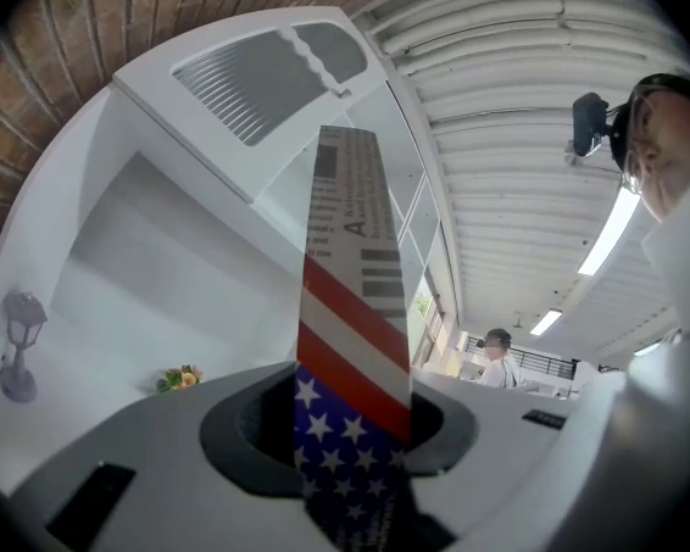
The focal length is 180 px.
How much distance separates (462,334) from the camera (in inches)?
173.86

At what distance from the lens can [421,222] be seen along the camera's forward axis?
0.92m

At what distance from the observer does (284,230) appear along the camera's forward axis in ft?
1.00

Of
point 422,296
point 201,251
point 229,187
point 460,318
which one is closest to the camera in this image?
point 229,187

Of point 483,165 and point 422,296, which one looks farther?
point 422,296

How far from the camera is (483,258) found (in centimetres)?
231.2

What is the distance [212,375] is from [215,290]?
0.948 feet

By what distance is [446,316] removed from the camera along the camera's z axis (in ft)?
13.13

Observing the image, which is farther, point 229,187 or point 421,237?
point 421,237

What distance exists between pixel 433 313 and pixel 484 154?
9.762 feet

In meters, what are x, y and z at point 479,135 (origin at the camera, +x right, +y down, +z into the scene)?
(1.127, -1.145, 1.104)

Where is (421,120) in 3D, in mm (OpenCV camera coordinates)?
(605, -1204, 1115)

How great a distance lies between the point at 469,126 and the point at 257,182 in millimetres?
1767

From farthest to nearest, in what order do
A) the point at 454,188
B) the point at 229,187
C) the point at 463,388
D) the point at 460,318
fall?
the point at 460,318
the point at 454,188
the point at 229,187
the point at 463,388

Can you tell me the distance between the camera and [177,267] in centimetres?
37.2

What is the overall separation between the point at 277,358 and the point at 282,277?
322 mm

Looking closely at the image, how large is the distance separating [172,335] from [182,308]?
0.09 m

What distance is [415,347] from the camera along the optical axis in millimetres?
2965

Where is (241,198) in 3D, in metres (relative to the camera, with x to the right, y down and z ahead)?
(-0.154, -0.118, 0.240)

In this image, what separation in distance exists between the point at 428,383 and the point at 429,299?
360.7cm

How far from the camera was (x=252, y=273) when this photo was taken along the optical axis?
53.5cm

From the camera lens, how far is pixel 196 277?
415mm

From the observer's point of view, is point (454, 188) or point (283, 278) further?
point (454, 188)
